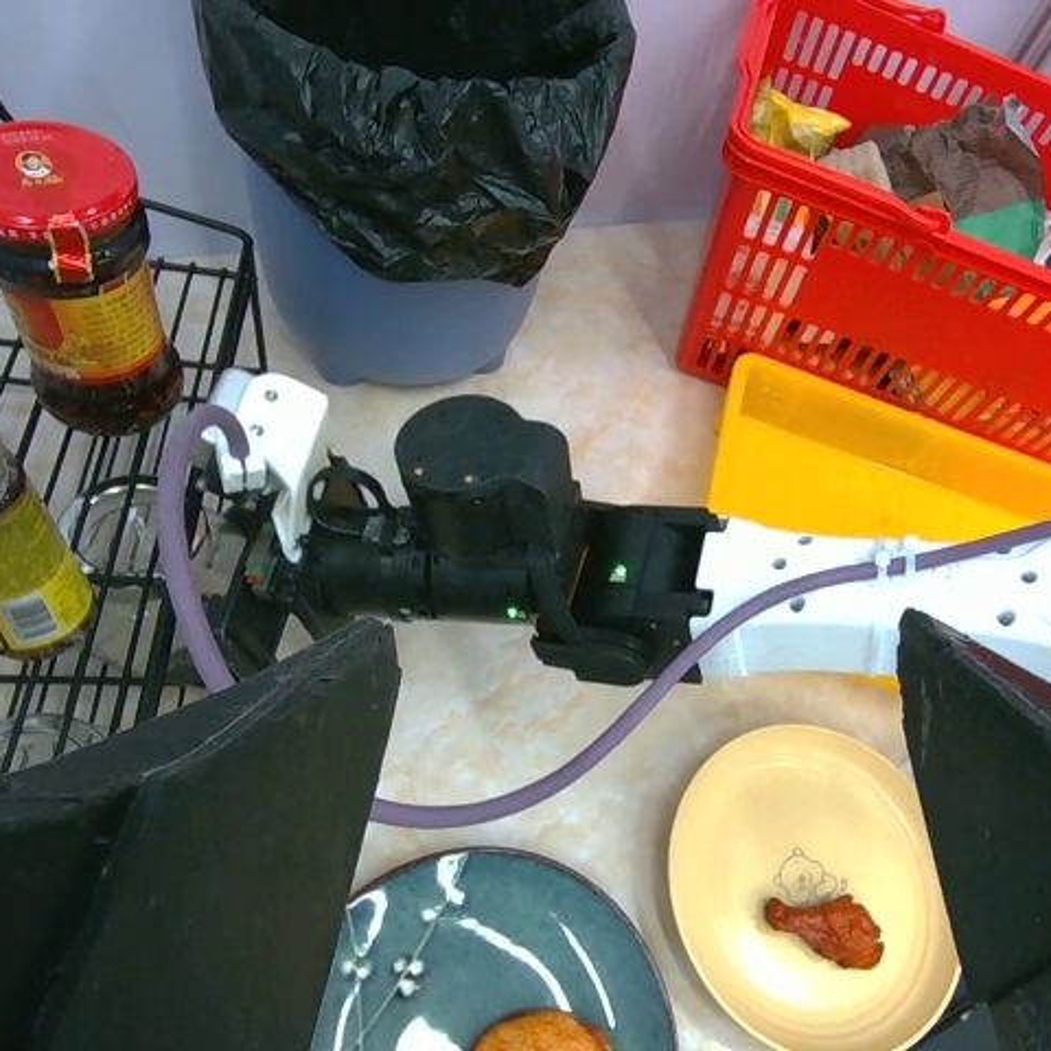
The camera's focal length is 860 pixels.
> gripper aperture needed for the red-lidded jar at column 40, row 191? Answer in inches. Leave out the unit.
2.4
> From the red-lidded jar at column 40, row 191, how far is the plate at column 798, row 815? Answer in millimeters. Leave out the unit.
523
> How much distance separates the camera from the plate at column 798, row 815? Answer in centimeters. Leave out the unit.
56.6
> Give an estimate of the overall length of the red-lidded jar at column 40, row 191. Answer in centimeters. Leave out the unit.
14.0
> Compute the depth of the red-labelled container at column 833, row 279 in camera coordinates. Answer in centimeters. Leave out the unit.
63.6
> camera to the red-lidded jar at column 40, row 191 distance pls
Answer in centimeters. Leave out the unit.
32.6
